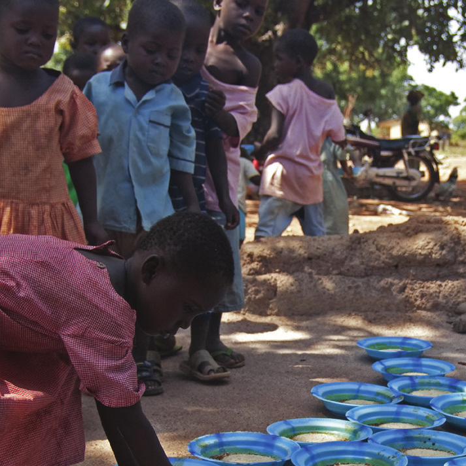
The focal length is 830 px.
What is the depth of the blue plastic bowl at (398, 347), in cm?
379.1
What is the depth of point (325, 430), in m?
2.73
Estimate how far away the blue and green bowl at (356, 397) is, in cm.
311.7
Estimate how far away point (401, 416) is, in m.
2.89
